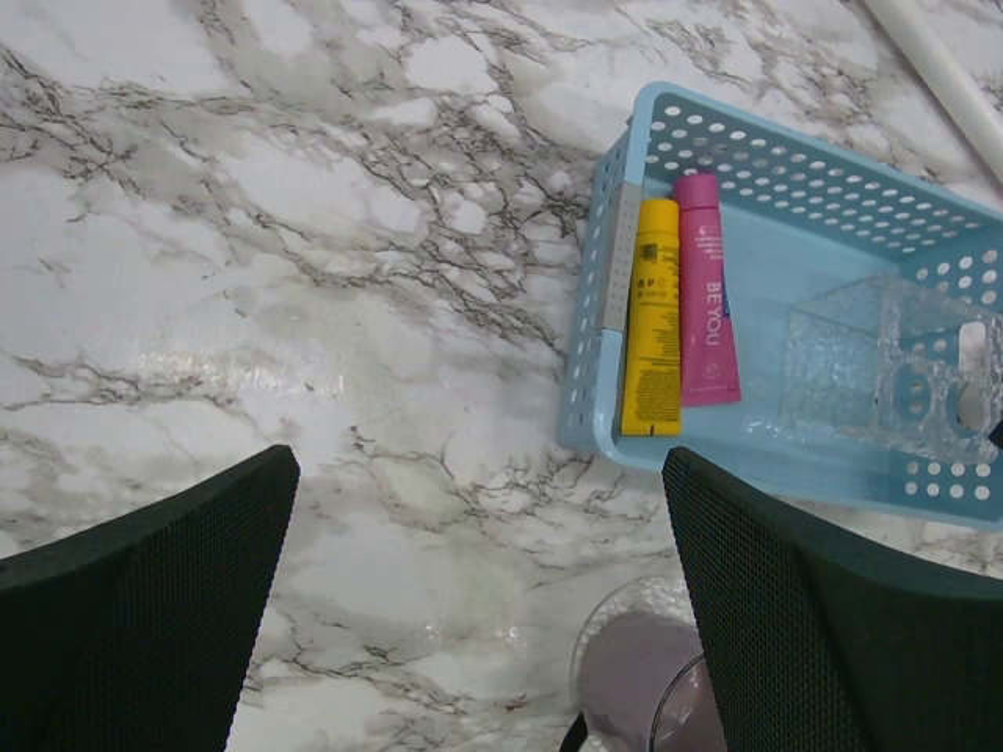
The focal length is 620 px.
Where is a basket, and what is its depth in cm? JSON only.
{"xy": [820, 218], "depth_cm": 43.7}
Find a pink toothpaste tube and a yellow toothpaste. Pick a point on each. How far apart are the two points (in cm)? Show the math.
Pink toothpaste tube: pixel (709, 336), depth ≈ 40.0 cm
Yellow toothpaste: pixel (652, 375), depth ≈ 38.5 cm
Offset in the image plane ≈ 4.8 cm
Depth offset = 40.0 - 38.5 = 1.5 cm
Total distance = sqrt(offset in the image plane^2 + depth offset^2) = sqrt(4.8^2 + 1.5^2) = 5.0 cm
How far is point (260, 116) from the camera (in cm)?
34.6
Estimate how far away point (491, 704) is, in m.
0.35
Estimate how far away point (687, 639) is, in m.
0.31
